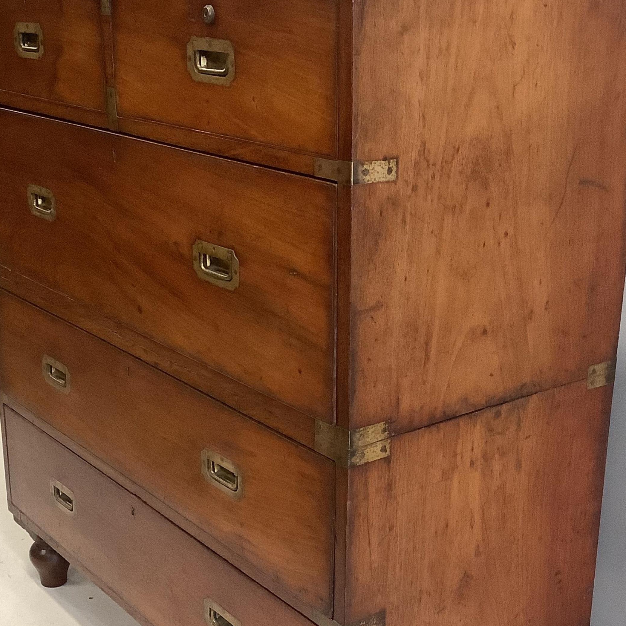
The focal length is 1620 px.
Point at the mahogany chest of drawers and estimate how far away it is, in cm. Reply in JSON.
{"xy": [317, 324], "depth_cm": 188.7}
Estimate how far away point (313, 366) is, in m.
1.910
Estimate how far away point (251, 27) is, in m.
1.861
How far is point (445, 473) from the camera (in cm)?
201.0
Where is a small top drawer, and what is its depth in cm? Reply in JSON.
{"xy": [231, 61], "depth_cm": 190.6}
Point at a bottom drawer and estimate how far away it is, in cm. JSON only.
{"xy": [180, 591], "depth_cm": 228.8}
